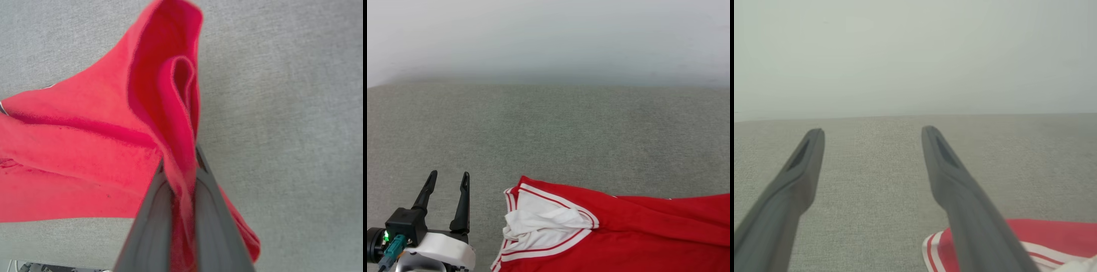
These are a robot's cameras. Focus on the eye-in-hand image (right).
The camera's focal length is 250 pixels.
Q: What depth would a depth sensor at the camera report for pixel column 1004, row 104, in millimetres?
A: Approximately 734 mm.
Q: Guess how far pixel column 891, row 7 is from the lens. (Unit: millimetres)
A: Depth: 544 mm.
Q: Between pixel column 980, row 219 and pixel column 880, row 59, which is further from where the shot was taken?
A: Pixel column 880, row 59, it's more distant.
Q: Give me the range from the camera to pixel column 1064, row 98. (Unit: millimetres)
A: I'd say 759 mm.
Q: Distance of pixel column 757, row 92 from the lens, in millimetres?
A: 602 mm, roughly.
